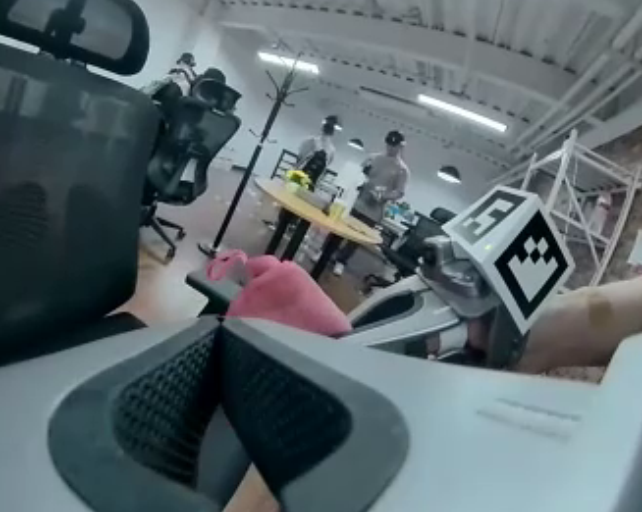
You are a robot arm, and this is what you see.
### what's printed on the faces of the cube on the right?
It has blocky black and white fiducial-style markers on its faces.

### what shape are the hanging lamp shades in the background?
roughly dome-shaped

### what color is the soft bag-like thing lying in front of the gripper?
It's pink.

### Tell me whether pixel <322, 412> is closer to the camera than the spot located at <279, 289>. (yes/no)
Yes.

